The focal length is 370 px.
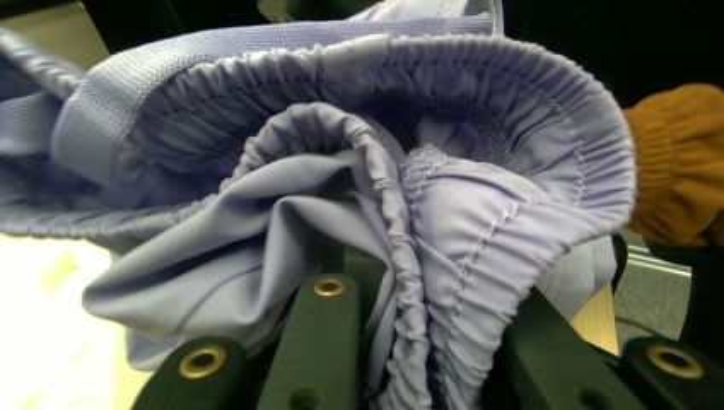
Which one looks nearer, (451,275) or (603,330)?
(451,275)

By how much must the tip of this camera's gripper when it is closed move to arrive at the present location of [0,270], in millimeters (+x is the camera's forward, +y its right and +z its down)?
(237, -353, 55)

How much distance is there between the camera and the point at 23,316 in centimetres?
31.4

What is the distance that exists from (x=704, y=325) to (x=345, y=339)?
0.454 m

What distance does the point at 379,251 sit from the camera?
3.25 inches

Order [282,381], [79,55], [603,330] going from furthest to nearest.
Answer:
[79,55] → [603,330] → [282,381]

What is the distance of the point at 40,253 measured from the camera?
36.6 centimetres

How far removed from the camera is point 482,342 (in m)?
0.062

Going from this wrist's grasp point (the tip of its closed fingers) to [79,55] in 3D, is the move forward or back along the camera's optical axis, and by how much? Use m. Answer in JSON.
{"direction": "forward", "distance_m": 1.024}

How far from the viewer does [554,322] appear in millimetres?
65

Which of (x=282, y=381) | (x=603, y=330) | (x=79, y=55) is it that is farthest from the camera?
(x=79, y=55)

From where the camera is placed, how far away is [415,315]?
69mm

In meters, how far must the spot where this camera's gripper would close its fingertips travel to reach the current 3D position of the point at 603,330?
0.279

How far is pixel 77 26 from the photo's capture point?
3.650ft

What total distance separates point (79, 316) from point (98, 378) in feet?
0.224

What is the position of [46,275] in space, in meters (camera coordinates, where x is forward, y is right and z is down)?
(0.346, -0.297, 0.066)

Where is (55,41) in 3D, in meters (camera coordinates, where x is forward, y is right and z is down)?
(1.079, -0.899, -0.479)

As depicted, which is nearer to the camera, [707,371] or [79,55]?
[707,371]

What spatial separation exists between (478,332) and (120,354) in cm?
32.3

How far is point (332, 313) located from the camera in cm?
6.6

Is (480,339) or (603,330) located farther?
(603,330)

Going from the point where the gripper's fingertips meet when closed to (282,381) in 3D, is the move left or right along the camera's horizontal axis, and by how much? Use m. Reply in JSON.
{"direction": "left", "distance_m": 0.021}

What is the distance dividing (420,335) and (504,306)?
0.053 feet

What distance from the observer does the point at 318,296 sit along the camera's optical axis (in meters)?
0.071

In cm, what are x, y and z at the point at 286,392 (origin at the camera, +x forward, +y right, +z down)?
(5.0, -1.0, 2.5)
